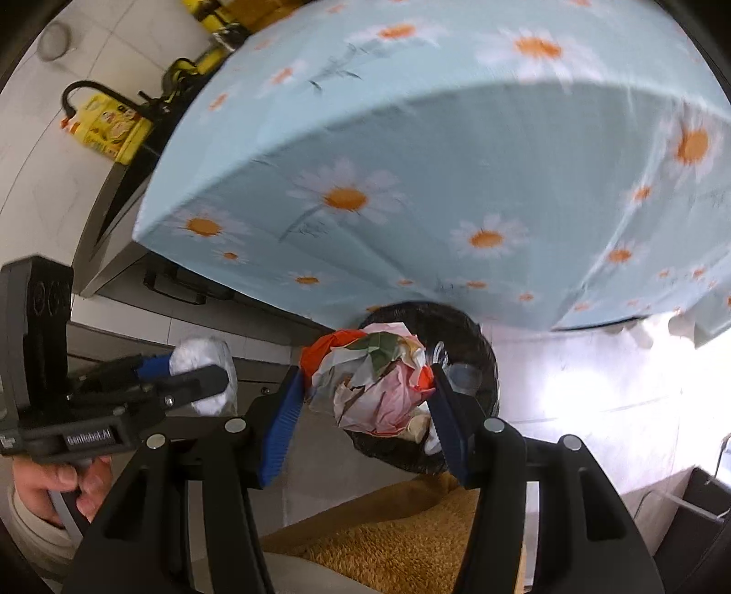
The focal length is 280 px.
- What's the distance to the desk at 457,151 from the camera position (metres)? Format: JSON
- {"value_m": 0.102}
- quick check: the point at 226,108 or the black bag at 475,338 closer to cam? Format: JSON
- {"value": "point at 226,108"}
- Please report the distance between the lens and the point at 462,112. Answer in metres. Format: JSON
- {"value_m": 0.081}
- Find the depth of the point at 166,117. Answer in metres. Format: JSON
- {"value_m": 0.400}
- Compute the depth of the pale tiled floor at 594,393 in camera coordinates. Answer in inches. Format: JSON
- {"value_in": 24.9}
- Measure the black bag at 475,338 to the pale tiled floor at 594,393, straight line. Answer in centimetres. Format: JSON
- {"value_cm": 68.6}
